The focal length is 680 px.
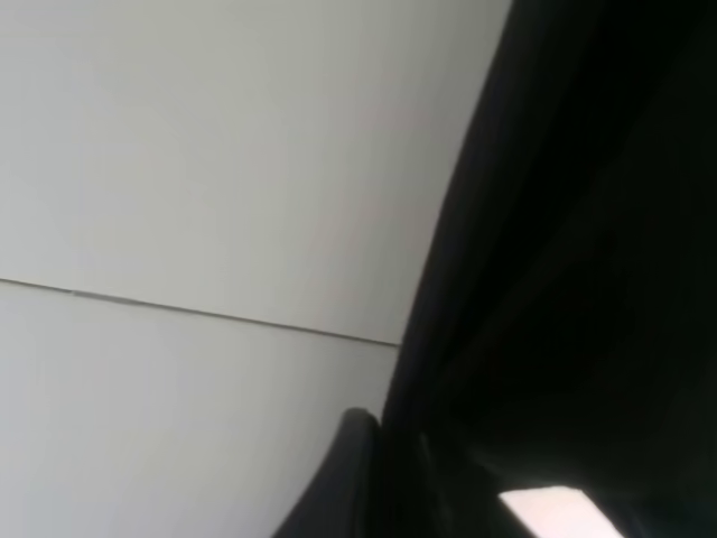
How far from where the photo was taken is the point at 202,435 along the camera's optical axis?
2.051ft

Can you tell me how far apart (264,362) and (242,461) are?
0.10 meters

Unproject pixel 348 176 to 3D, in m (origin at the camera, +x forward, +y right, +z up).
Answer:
(0.608, -0.008, 0.080)

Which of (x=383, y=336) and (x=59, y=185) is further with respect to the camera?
(x=383, y=336)

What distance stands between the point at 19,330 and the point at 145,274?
3.88 inches

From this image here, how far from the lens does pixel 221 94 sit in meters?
0.53

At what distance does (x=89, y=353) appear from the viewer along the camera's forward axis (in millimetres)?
546

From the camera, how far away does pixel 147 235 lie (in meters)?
0.54

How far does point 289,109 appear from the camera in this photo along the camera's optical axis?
55.9cm

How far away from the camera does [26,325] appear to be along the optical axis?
518 mm

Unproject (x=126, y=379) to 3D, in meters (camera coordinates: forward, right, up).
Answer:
(0.569, -0.192, -0.094)

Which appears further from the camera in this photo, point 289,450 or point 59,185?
point 289,450

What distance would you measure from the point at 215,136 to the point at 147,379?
0.21 meters

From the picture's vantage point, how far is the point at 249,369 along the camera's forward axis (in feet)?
2.05

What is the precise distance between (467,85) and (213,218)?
26.8 cm

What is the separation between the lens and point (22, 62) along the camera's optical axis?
0.47 m

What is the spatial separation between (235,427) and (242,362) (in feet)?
0.22

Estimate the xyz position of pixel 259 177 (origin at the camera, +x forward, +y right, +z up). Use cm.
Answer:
(56.6, -8.1, 7.3)

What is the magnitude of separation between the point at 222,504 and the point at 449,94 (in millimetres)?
446

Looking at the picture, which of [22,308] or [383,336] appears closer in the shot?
[22,308]

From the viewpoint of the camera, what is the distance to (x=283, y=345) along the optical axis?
0.64 metres
